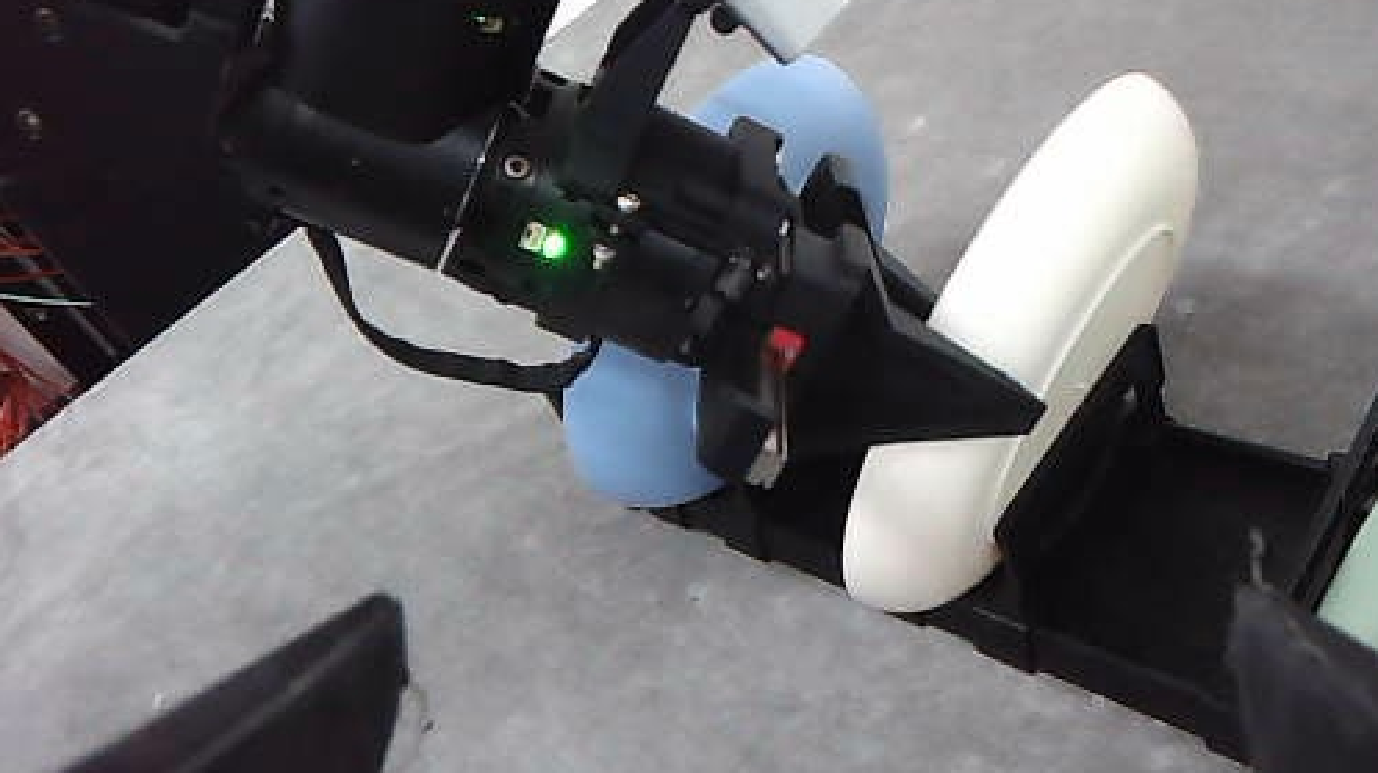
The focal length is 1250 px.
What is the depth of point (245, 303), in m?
0.877
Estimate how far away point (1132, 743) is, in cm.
42.2
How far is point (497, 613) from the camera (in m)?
0.568
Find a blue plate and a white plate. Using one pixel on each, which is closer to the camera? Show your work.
Blue plate: at (636, 433), depth ≈ 46.5 cm
White plate: at (1032, 336), depth ≈ 34.6 cm
Comparison: 34.6 < 46.5
Closer: white plate
